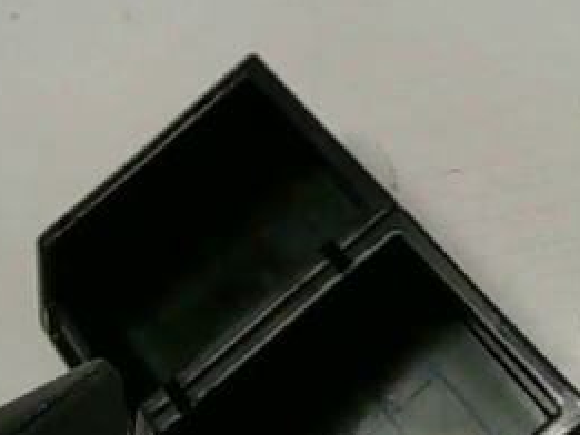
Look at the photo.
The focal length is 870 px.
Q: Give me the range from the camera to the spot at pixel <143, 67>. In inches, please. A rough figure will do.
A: about 23 inches
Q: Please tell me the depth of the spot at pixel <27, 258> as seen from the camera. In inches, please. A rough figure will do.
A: about 21 inches
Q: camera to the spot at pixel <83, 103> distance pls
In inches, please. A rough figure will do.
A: about 23 inches
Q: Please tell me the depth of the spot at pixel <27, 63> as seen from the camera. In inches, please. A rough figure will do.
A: about 24 inches
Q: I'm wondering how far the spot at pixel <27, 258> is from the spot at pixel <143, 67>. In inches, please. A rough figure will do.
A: about 5 inches
